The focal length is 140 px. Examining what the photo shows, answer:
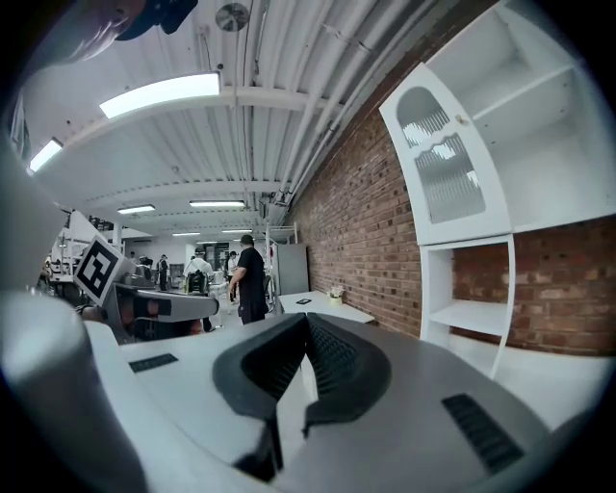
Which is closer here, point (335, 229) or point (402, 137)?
point (402, 137)

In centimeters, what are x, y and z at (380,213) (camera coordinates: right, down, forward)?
(51.1, -20.7, 96.6)

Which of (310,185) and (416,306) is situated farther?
(310,185)

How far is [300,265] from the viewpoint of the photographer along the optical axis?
2.369 metres

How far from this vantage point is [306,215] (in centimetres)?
253.2

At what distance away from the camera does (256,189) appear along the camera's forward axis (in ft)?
9.340

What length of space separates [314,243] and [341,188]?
39.99 inches

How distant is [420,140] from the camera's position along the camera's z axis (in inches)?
14.32

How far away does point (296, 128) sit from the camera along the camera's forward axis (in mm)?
1611

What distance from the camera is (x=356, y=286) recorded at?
1268 millimetres

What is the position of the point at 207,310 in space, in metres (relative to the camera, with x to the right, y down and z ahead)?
(-0.131, 0.088, 0.154)

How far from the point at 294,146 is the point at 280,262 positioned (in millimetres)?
1639

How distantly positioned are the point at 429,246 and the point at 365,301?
2.964 ft

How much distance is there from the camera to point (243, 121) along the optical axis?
135.8 cm

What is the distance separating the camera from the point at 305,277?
2.360 metres

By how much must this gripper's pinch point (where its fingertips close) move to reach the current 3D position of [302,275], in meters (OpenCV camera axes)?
(-0.102, 0.504, 2.243)

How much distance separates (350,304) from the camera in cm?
134.6

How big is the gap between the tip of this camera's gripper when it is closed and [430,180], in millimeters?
537

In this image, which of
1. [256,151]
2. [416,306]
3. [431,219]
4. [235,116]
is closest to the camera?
[431,219]

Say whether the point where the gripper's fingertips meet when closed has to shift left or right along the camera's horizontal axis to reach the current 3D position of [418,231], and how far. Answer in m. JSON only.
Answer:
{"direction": "right", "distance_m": 0.382}

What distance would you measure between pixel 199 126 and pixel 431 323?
2.621 metres

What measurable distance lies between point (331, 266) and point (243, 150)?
6.893ft

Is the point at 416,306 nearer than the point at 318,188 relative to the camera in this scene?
Yes

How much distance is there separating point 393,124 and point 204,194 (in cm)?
362.9

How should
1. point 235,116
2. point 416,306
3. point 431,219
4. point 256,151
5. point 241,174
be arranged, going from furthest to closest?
point 241,174 > point 256,151 > point 235,116 > point 416,306 > point 431,219

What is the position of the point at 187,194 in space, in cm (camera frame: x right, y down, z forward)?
(-260.4, -100.7, 247.2)

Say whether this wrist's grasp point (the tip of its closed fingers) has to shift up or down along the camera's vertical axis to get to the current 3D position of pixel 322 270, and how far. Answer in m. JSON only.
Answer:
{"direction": "down", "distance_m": 0.333}
